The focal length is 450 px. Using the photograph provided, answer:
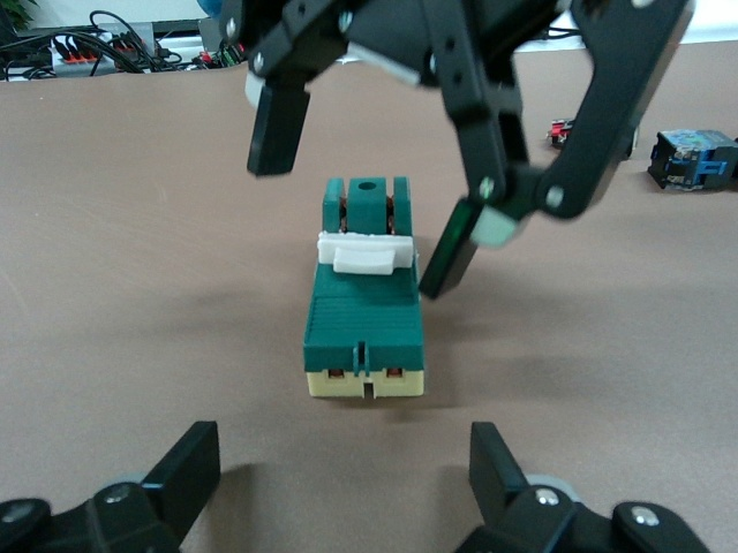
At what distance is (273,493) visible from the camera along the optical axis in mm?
143

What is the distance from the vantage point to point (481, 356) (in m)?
0.187

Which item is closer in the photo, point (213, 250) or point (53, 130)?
point (213, 250)

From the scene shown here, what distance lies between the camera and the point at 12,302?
0.231m

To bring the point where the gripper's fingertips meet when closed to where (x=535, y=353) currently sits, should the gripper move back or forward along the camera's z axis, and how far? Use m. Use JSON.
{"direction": "forward", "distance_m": 0.023}

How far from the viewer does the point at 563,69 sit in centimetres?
57.8

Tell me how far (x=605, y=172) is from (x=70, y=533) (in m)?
0.157

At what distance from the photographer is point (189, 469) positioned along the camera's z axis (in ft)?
0.421

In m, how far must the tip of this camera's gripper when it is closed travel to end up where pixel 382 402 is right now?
0.022

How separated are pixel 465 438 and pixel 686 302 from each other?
13.5 cm

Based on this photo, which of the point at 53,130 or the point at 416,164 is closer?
the point at 416,164

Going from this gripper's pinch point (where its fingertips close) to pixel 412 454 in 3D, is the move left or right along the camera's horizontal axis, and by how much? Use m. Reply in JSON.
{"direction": "right", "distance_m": 0.024}

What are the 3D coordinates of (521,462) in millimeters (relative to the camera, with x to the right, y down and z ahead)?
(50, 60, 148)

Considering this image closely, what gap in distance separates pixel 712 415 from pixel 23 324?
299mm

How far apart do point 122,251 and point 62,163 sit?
194 millimetres

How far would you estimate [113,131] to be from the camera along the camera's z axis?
1.482 feet

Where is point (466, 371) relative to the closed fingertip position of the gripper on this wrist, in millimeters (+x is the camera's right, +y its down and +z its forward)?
(48, -26, 16)

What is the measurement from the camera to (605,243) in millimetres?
252

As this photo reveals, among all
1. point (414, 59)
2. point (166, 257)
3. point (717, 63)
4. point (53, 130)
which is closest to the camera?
point (414, 59)

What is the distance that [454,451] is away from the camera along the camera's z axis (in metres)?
0.152

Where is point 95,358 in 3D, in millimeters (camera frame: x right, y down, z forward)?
(-122, 34, 195)

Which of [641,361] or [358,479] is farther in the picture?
[641,361]

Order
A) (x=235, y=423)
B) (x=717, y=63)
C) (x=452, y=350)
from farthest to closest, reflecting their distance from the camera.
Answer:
(x=717, y=63), (x=452, y=350), (x=235, y=423)

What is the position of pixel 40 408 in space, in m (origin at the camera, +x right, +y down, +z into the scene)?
(-0.131, 0.050, 0.174)

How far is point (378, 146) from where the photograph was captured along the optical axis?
0.386 m

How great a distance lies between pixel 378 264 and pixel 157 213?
0.207 metres

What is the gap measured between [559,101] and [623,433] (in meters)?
0.413
